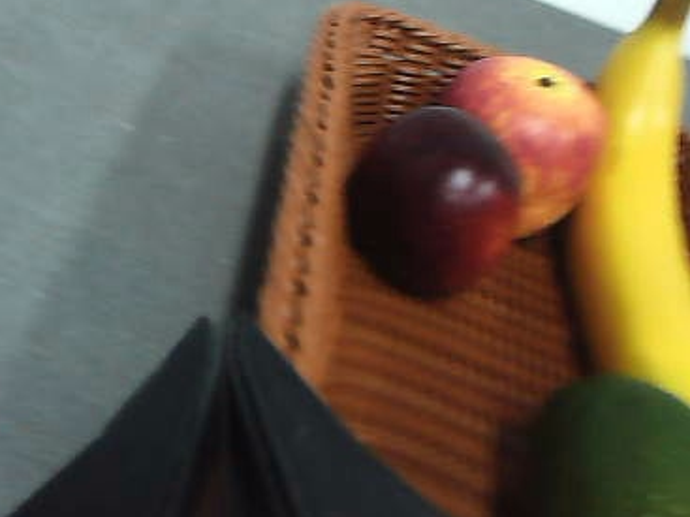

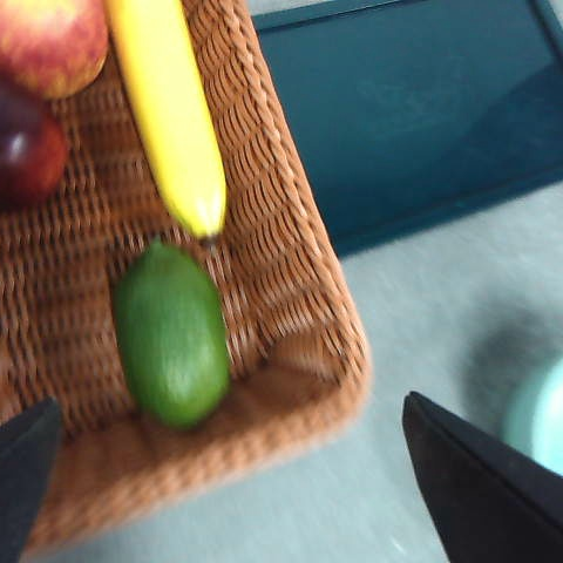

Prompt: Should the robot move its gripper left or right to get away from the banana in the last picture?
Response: Right.

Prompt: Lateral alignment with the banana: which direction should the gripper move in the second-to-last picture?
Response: Right.

